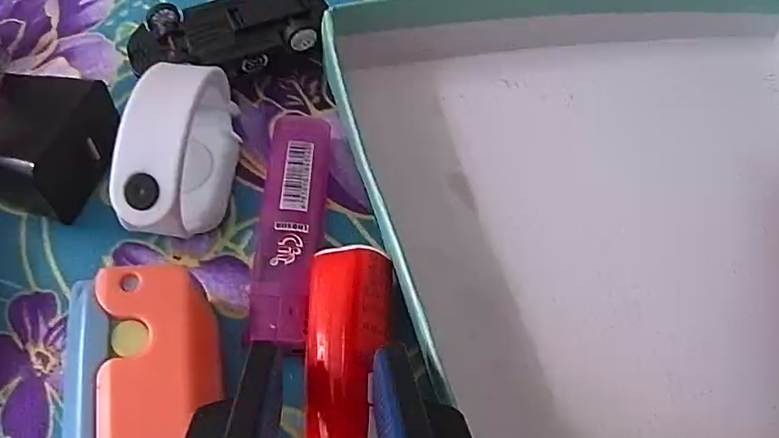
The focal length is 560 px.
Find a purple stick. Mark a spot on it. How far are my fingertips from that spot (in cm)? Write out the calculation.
Where the fingertips would meet: pixel (322, 356), depth: about 13.1 cm
Purple stick: pixel (299, 159), depth: about 17.6 cm
Ahead = object depth - fingertip depth = 17.6 - 13.1 = 4.5 cm
Right of the fingertips: about -0.7 cm
Down from the fingertips: about -5.1 cm
Straight-line distance = sqrt(ahead^2 + right^2 + down^2) = sqrt(4.5^2 + (-0.7)^2 + (-5.1)^2) = 6.8 cm
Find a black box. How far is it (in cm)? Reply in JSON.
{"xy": [42, 155], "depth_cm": 15.0}
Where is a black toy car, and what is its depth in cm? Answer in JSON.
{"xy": [268, 28], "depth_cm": 19.0}
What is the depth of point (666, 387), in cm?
14.2
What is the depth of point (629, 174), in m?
0.185
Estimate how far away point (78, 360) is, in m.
0.128
